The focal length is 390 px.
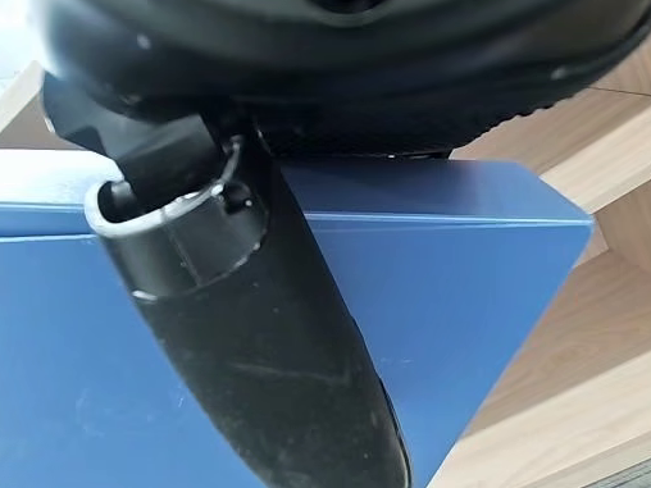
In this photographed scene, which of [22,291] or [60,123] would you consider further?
[22,291]

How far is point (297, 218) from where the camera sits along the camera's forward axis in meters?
0.065

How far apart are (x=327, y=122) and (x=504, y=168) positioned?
66 millimetres

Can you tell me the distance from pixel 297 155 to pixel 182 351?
52 mm

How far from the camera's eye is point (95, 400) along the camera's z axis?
110mm

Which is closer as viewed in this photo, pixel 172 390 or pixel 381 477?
pixel 381 477

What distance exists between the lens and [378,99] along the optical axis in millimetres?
57

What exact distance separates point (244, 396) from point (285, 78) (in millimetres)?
54

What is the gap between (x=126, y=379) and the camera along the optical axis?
0.107 m

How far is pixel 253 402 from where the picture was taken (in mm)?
71

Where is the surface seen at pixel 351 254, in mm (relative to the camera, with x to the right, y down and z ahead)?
(6, 2, 88)

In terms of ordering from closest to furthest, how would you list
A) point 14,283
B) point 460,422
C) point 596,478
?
point 14,283 → point 460,422 → point 596,478

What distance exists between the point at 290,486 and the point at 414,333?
0.049 metres

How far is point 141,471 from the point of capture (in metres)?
0.134

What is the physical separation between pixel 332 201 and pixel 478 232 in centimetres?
3.4

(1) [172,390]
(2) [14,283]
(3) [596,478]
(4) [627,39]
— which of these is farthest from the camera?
(3) [596,478]

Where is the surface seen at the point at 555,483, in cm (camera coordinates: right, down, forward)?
(32.0, 33.5, 54.5)

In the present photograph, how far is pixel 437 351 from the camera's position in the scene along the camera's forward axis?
0.373ft

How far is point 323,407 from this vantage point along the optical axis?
74 mm

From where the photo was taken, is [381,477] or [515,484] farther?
[515,484]

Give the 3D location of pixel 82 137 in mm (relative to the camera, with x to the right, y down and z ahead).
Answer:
(-39, -17, 62)

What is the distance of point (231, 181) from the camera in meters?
0.055

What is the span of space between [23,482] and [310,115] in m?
0.159
